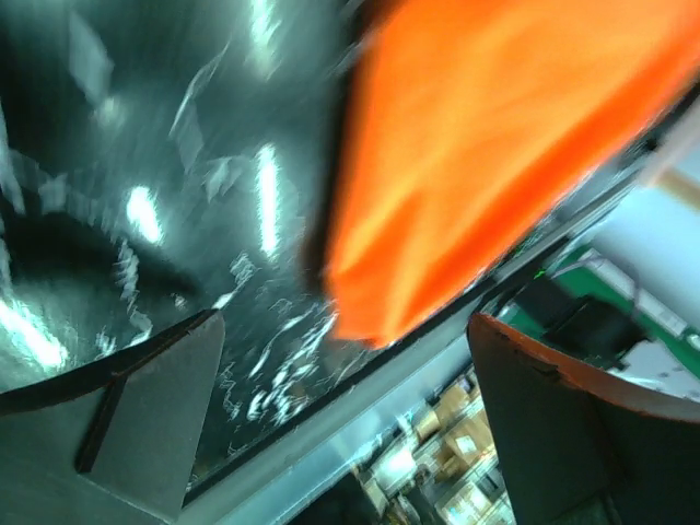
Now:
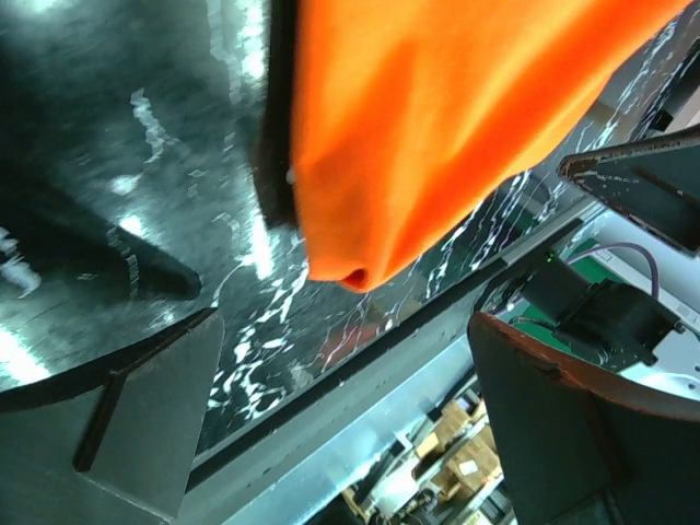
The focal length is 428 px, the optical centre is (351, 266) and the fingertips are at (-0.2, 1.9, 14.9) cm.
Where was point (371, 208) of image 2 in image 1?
[383, 298]
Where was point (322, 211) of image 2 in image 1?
[348, 301]
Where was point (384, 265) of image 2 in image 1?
[393, 331]
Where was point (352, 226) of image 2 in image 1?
[370, 310]
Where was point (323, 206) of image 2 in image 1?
[348, 298]
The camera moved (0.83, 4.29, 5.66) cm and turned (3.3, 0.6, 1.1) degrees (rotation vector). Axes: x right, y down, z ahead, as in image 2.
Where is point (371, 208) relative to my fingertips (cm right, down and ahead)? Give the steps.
Same point in image 1: (383, 298)
Lens distortion: small
Without the rotation = (383, 298) rotated by (-3.3, -0.6, -1.1) degrees = (380, 322)
Shift in y = 322 - 208 = 114 px
Pixels from centre = 322 - 266 = 56 px
Depth = (focal length × move down - pixels from centre × move ahead) / shift = (428 × 4.29 - 56 × 5.66) / 114 = (1836.12 - 316.96) / 114 = 1519.16 / 114 = 13.3 cm
Right of the camera = (x - centre x) × depth / focal length = (371 - 351) × 13.3 / 428 = 0.6 cm
Down from the camera = (y - centre y) × depth / focal length = (208 - 266) × 13.3 / 428 = -1.8 cm
From the fingertips = (right, down, depth) - fingertips = (0.6, -1.8, 13.3) - (-0.2, 1.9, 14.9) = (0.8, -3.7, -1.6) cm
Between the fingers? no
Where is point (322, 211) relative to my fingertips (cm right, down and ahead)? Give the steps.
Same point in image 1: (348, 301)
Lens distortion: small
Without the rotation = (348, 301) rotated by (-3.3, -0.6, -1.1) degrees = (344, 326)
Shift in y = 326 - 211 = 115 px
Pixels from centre = 326 - 266 = 60 px
Depth = (focal length × move down - pixels from centre × move ahead) / shift = (428 × 4.29 - 60 × 5.66) / 115 = (1836.12 - 339.6) / 115 = 1496.52 / 115 = 13.0 cm
Right of the camera = (x - centre x) × depth / focal length = (322 - 351) × 13.0 / 428 = -0.9 cm
Down from the camera = (y - centre y) × depth / focal length = (211 - 266) × 13.0 / 428 = -1.7 cm
From the fingertips = (right, down, depth) - fingertips = (-0.9, -1.7, 13.0) - (-0.2, 1.9, 14.9) = (-0.7, -3.6, -1.9) cm
Between the fingers? no
